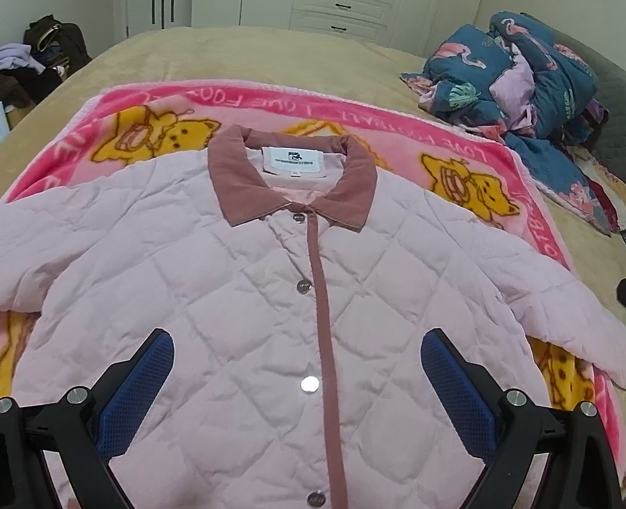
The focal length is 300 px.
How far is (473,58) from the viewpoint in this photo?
749mm

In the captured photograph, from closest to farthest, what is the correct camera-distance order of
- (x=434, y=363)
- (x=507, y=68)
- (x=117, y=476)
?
(x=434, y=363)
(x=117, y=476)
(x=507, y=68)

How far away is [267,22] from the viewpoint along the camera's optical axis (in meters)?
1.893

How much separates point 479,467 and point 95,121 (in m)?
0.724

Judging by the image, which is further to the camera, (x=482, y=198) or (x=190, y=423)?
(x=482, y=198)

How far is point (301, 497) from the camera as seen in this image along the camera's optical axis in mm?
174

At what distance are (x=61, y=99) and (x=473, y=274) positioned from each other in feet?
3.331

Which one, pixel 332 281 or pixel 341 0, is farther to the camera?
pixel 341 0

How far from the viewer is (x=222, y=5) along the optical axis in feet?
5.593

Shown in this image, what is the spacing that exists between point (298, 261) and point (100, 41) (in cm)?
326.2

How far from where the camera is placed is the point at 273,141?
0.448 m

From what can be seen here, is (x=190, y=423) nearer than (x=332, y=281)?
Yes

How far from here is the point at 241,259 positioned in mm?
310

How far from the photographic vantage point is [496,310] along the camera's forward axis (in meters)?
0.310

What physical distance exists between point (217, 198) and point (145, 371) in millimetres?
292

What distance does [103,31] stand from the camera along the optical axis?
1798mm

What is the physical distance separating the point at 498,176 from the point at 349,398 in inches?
24.08

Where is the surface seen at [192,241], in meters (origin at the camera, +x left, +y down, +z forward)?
(0.129, -0.014, 0.308)

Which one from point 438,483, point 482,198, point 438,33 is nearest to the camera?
point 438,483

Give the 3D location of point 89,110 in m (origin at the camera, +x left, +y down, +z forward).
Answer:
(0.479, -0.312, 0.469)

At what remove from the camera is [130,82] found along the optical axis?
61.5cm

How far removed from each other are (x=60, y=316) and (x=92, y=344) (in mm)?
49

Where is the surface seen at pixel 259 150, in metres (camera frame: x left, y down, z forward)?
(0.079, -0.156, 0.433)
